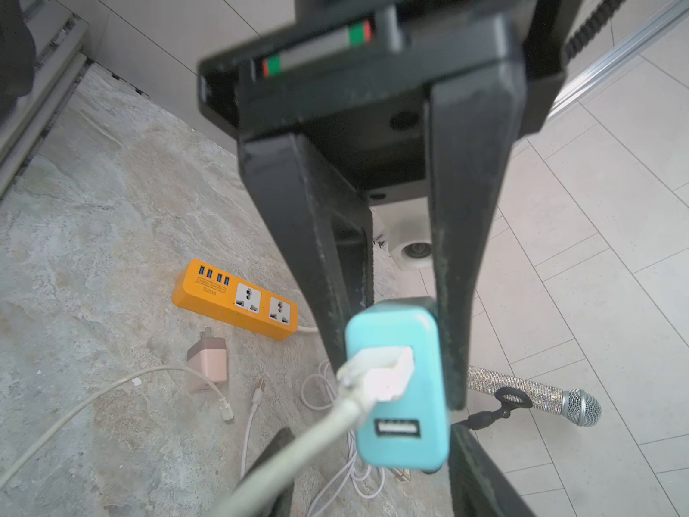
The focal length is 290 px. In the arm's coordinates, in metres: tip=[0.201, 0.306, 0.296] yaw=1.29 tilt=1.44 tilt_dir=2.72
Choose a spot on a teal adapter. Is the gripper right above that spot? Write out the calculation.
Teal adapter: at (426, 385)
Spot straight below the gripper: (372, 439)
Offset right in the image ≈ -0.016 m, ignoring height (the point only appears right of the landing spot because of the viewpoint)
Offset up in the image ≈ -0.003 m
Image right, in the arm's axes = (cos(yaw), sin(yaw)) = (cos(1.29), sin(1.29)) = (0.277, 0.961)
Image up, in the arm's axes = (-sin(yaw), cos(yaw)) = (-0.961, 0.277)
Move = offset right * image right + offset up * image up = -0.016 * (0.277, 0.961) + (-0.003) * (-0.961, 0.277) = (-0.002, -0.016) m
Goal = tip + move = (0.201, 0.306) + (-0.002, -0.016) = (0.199, 0.290) m
Distance to move = sqrt((-0.002)^2 + (-0.016)^2) = 0.016 m
Lined up (within 0.02 m)? 0.016 < 0.02, so yes
